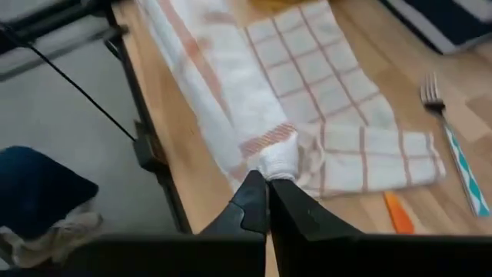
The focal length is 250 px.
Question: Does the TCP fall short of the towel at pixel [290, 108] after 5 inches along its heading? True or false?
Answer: True.

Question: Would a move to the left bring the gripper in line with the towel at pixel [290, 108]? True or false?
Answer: False.

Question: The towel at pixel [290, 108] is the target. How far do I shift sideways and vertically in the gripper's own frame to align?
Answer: Right: 2.6 inches; down: 1.7 inches.

